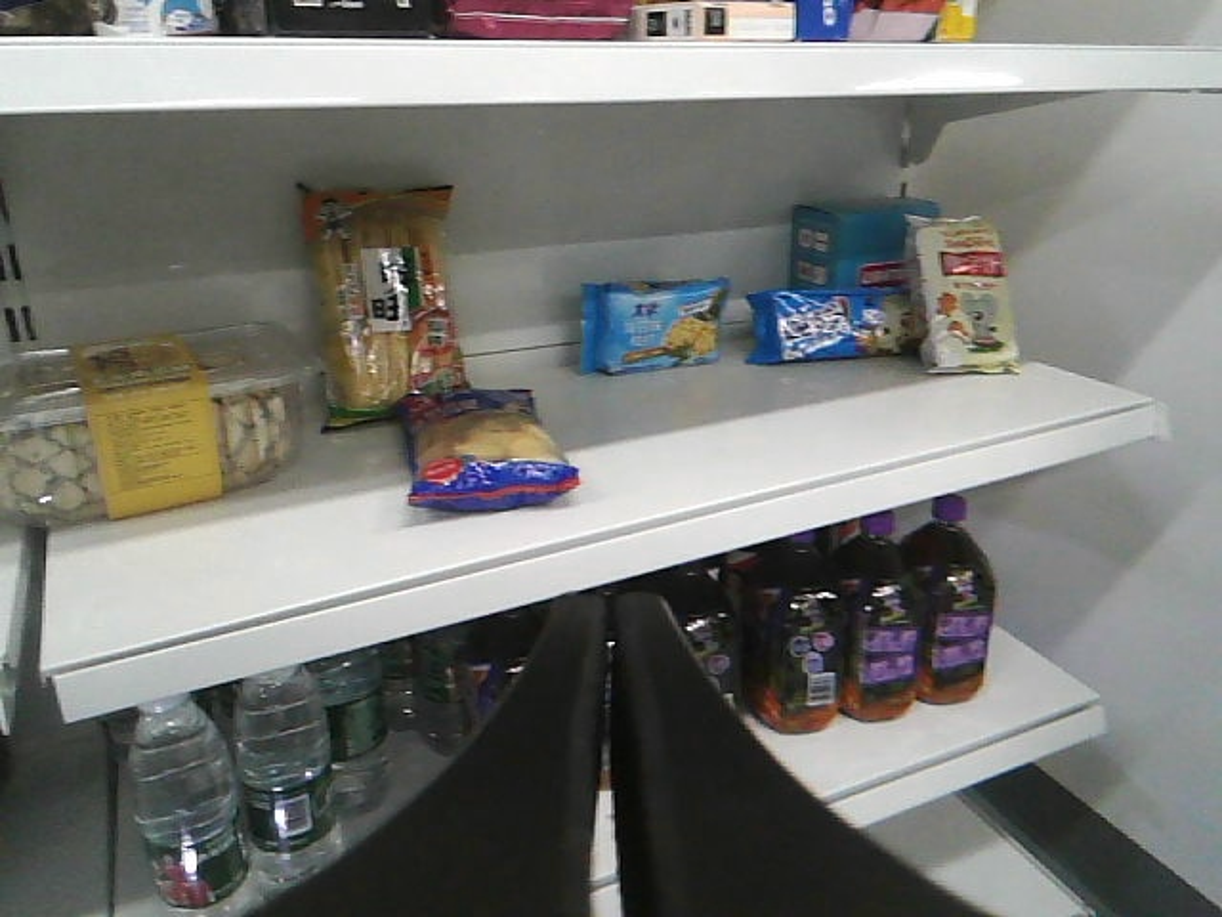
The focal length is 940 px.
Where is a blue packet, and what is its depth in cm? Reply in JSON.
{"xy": [642, 325], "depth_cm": 89.6}
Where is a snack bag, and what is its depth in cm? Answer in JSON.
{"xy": [375, 239], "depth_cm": 78.8}
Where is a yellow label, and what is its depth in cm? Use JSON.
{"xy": [149, 409], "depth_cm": 60.6}
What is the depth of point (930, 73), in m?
0.607
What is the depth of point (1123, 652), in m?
1.137
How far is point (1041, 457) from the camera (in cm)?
78.0
